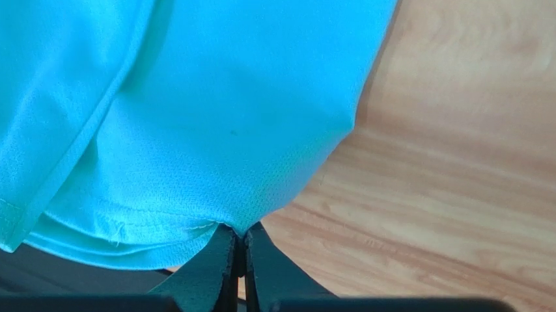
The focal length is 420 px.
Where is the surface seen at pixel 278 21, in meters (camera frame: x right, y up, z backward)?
(0.000, 0.059, -0.186)

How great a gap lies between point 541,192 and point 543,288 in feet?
0.162

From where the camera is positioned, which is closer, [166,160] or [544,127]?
[166,160]

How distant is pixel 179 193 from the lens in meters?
0.142

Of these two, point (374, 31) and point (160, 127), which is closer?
point (160, 127)

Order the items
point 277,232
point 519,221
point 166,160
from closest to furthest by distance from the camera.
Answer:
point 166,160
point 519,221
point 277,232

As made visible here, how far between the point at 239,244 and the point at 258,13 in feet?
0.372

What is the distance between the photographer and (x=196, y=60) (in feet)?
0.617

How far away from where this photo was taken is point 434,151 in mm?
198

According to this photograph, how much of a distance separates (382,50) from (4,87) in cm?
16.2

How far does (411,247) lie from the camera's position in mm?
214

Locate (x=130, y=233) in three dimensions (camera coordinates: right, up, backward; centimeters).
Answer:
(-5.4, -2.9, -15.0)

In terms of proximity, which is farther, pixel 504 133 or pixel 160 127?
pixel 504 133

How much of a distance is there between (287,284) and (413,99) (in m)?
0.135

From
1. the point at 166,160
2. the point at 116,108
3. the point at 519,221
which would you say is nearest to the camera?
the point at 166,160

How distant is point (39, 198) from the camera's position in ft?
0.503

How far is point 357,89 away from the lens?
19.2 centimetres

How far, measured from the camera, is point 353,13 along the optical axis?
18.3cm

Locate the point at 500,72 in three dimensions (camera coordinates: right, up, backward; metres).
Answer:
(0.093, 0.035, -0.184)

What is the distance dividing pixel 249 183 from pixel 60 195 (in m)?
0.077

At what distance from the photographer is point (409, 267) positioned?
0.713 feet

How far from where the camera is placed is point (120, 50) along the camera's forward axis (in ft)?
0.599

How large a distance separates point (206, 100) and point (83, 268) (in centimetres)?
15.9
